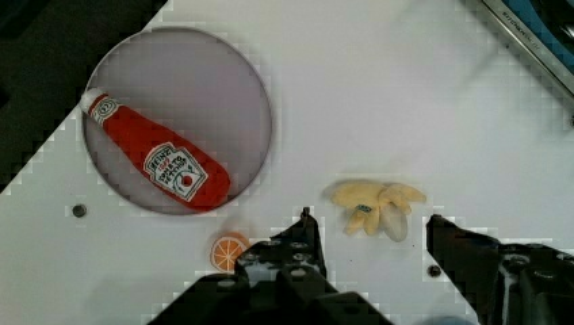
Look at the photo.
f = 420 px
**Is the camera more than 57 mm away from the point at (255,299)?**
Yes.

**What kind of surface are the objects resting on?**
A white tabletop

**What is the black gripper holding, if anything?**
Nothing visible

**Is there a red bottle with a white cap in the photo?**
Yes, there is a red bottle with a white cap.

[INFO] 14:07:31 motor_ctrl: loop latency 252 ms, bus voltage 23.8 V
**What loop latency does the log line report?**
The log line reports a loop latency of 252 ms.

